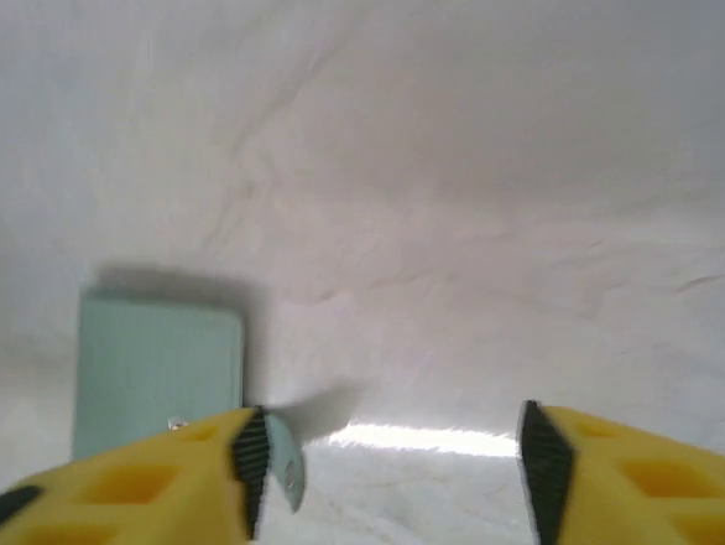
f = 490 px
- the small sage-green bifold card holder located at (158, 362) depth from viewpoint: 21.6 centimeters
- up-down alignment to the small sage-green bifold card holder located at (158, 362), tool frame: down 6.8 centimeters
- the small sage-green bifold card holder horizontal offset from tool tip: left 10.4 centimeters
